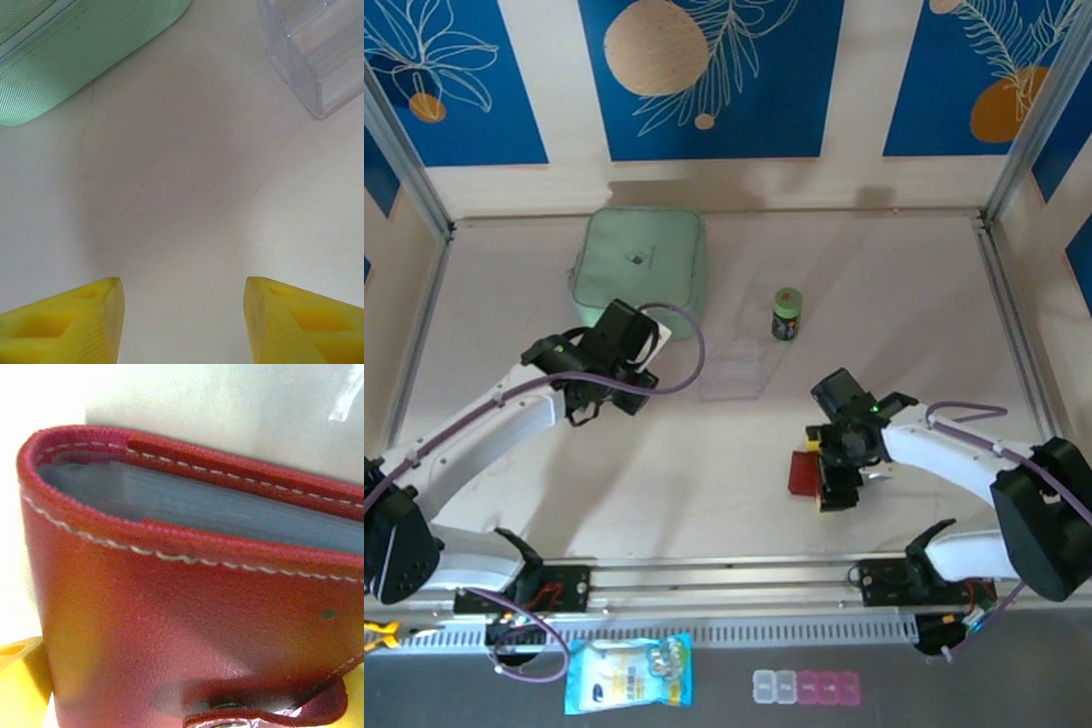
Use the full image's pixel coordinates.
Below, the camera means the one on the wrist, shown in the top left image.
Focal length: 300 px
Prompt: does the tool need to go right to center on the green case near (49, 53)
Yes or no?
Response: No.

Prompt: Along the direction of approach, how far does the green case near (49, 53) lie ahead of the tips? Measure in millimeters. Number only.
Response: 147

